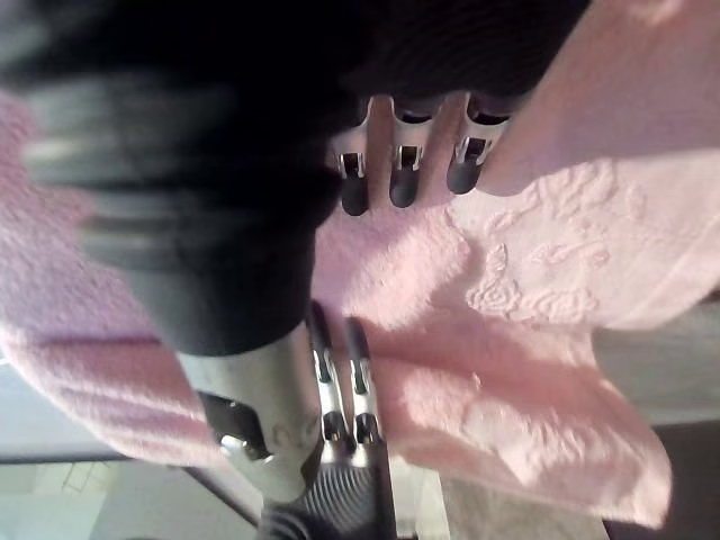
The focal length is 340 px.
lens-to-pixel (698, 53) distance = 13.4 centimetres
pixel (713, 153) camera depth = 15.5 centimetres
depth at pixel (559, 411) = 20.7 centimetres
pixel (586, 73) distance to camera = 13.6 centimetres
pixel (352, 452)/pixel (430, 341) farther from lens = pixel (430, 341)
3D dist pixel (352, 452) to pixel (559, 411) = 12.8 centimetres
